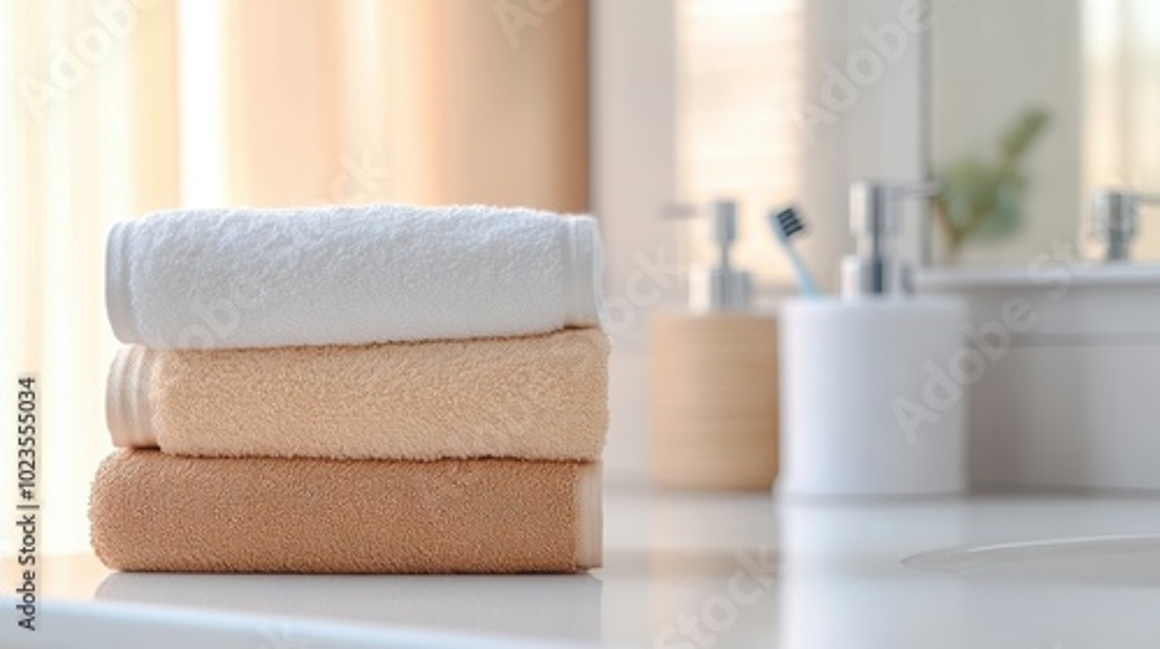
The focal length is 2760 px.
Prompt: For this image, determine the depth of the soap dispenser near <875, 372>. Answer in meters.
Response: 1.71 m.

Prompt: For this image, determine the depth of the toothbrush. Answer in meters.
Response: 1.78 m.

Prompt: For this image, determine the depth of the wooden cylindrical container. Answer in meters.
Response: 1.80 m.

Prompt: For this image, determine the depth of the pump dispenser nozzle near <875, 237>. Answer in meters.
Response: 1.74 m.

Prompt: In the real world, how wide is the wooden cylindrical container? Answer in meters.
Response: 0.08 m.

Prompt: Give an estimate of the overall length of the soap dispenser near <875, 372>. Answer in meters.
Response: 0.19 m.

Prompt: Can you estimate how long the pump dispenser nozzle near <875, 237> is? Answer in meters.
Response: 0.07 m.

Prompt: Determine the length of the wooden cylindrical container. Answer in meters.
Response: 0.11 m.

